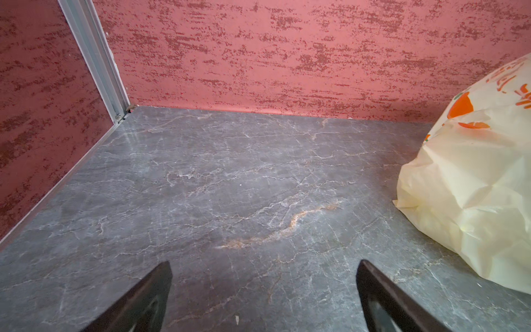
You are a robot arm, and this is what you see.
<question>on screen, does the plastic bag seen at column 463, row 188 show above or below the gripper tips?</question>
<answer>Above.</answer>
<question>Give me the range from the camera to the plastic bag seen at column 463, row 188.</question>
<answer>7.4 in.</answer>
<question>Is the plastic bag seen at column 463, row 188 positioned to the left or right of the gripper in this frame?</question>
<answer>Right.</answer>
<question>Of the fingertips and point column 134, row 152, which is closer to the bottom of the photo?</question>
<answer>The fingertips.</answer>
